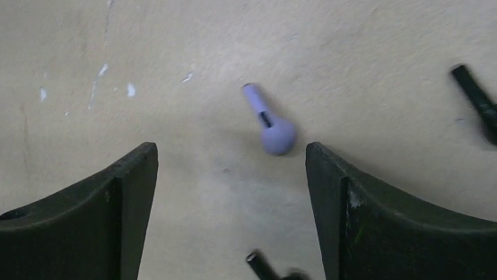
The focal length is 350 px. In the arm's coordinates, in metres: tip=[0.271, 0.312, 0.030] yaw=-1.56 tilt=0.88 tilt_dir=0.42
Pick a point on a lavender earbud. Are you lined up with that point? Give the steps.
Lavender earbud: at (277, 135)
Going straight down, the gripper lands at: (249, 143)
Error right in the image ~ 0.015 m
Error up in the image ~ 0.006 m
Image right, in the arm's axes = (cos(yaw), sin(yaw)) = (cos(-1.56), sin(-1.56)) = (0.011, -1.000)
Image up, in the arm's axes = (-sin(yaw), cos(yaw)) = (1.000, 0.011)
Move = error right * image right + error up * image up = 0.015 * (0.011, -1.000) + 0.006 * (1.000, 0.011) = (0.006, -0.015) m
Target = tip + move = (0.271, 0.312) + (0.006, -0.015) = (0.277, 0.297) m
Distance to move = sqrt(0.006**2 + (-0.015)**2) = 0.016 m
Lined up (within 0.02 m)? 0.016 < 0.02, so yes
